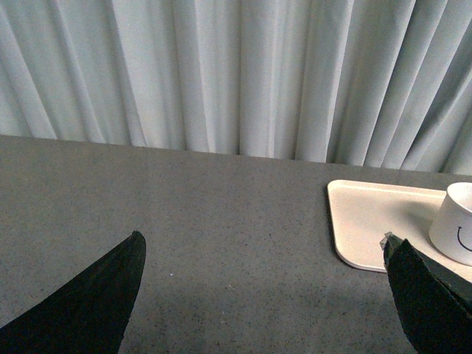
the mug L/R: right
measured depth of the mug: 389 mm
